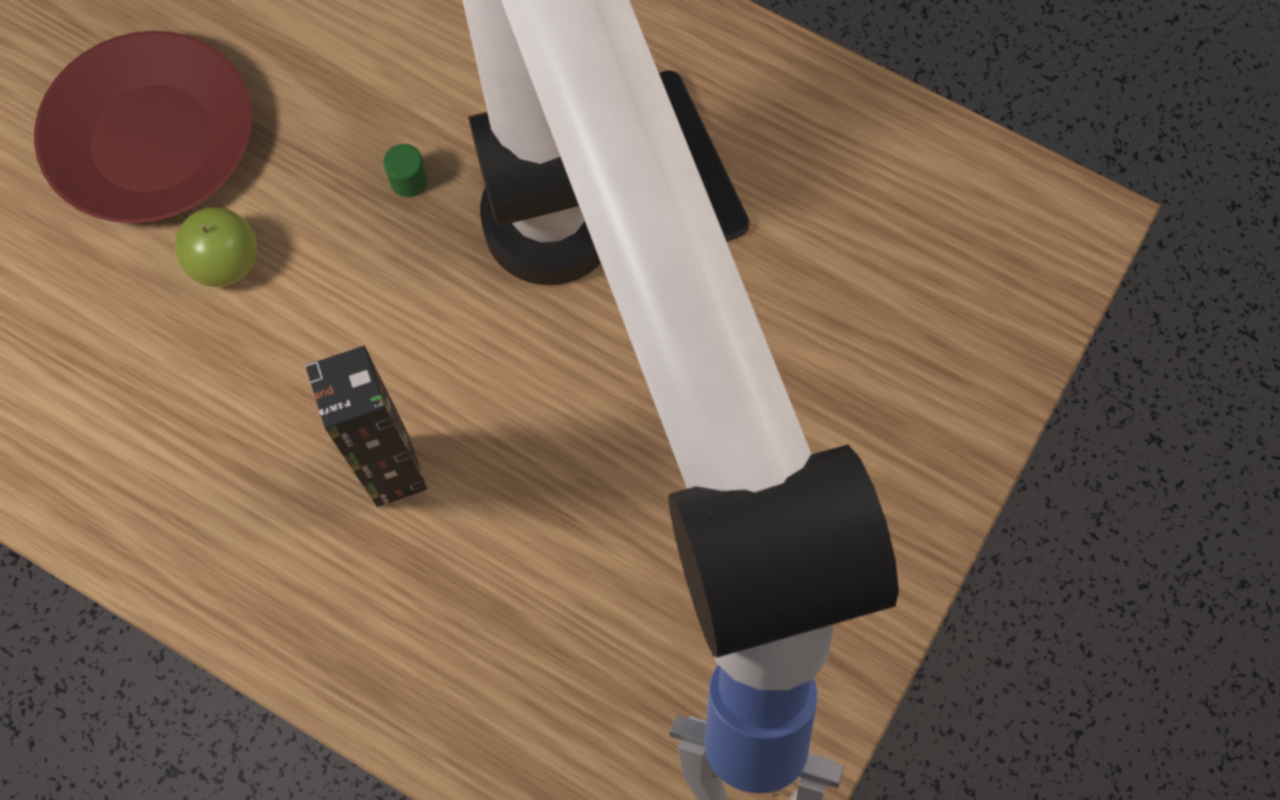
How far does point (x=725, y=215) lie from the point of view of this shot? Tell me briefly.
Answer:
It's roughly 114 centimetres from the lens.
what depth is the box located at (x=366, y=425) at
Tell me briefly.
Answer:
Estimated at 92 centimetres.
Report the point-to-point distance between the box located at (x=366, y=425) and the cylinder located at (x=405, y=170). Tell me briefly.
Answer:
Roughly 28 centimetres.
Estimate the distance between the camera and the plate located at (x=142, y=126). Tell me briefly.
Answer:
The camera is 117 centimetres from the plate located at (x=142, y=126).
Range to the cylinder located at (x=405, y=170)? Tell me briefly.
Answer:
It's roughly 113 centimetres from the lens.
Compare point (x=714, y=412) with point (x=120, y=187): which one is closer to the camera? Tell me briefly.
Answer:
Point (x=714, y=412) is the nearer one.
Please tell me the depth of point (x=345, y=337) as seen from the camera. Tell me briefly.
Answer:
Roughly 112 centimetres.
